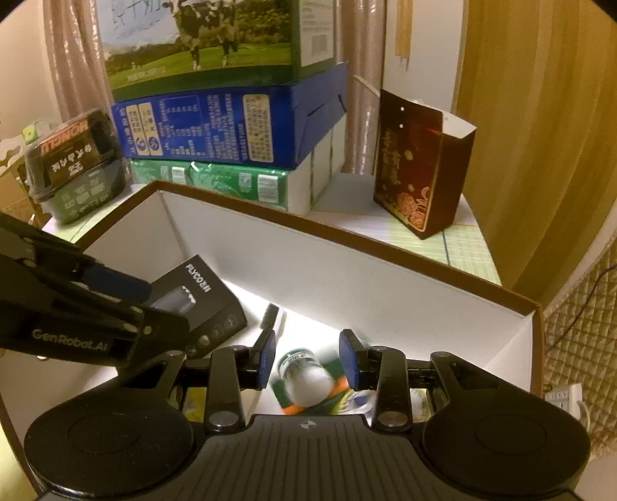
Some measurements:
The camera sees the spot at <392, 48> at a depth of 703 mm.
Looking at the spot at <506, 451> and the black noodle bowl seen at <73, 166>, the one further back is the black noodle bowl seen at <73, 166>.
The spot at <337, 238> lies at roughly 190 mm from the camera.
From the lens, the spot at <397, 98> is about 263 mm away.
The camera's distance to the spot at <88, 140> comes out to 348 mm.
